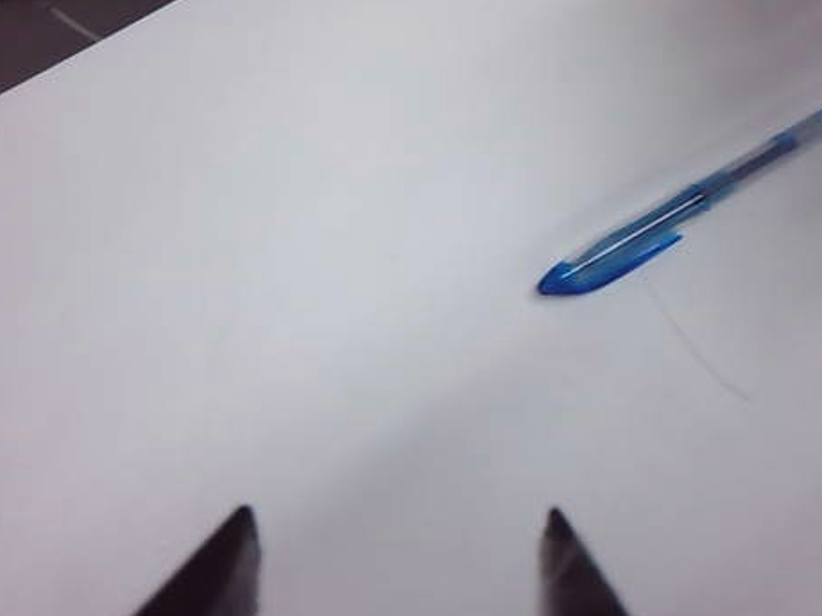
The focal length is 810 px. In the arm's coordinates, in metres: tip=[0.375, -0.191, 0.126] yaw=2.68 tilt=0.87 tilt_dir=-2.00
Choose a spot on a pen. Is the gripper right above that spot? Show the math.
Pen: at (611, 256)
Spot straight below the gripper: (457, 529)
Error right in the image ≈ 0.050 m
Error up in the image ≈ 0.088 m
Image right, in the arm's axes = (cos(yaw), sin(yaw)) = (cos(2.68), sin(2.68)) = (-0.895, 0.445)
Image up, in the arm's axes = (-sin(yaw), cos(yaw)) = (-0.445, -0.895)
Move = error right × image right + error up × image up = 0.050 × (-0.895, 0.445) + 0.088 × (-0.445, -0.895) = (-0.084, -0.057) m
Goal = tip + move = (0.375, -0.191) + (-0.084, -0.057) = (0.291, -0.248) m
Distance to move = √((-0.084)² + (-0.057)²) = 0.102 m
Lined up (within 0.02 m)? 0.102 ≥ 0.02, so no
